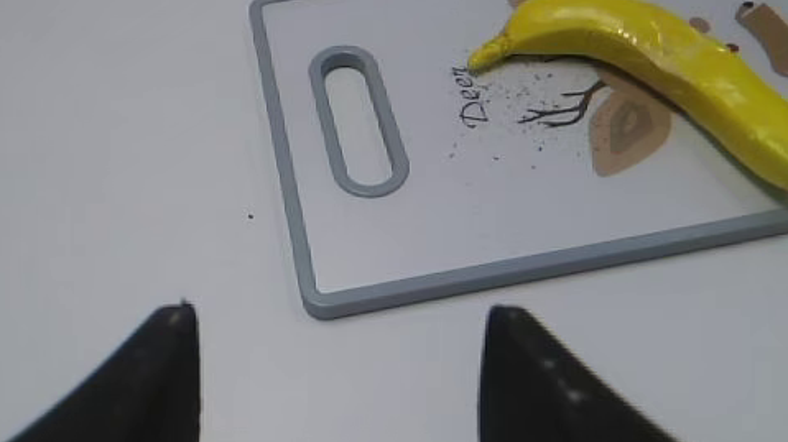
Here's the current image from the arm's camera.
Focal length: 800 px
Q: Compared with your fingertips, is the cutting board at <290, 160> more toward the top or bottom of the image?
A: Top
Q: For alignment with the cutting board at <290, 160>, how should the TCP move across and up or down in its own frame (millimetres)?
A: Left by 23mm; down by 82mm
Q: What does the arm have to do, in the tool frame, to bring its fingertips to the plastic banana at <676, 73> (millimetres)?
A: Right by 177mm; down by 36mm; forward by 307mm
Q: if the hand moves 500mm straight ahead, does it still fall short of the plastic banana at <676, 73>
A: No
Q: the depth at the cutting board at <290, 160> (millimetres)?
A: Around 431mm
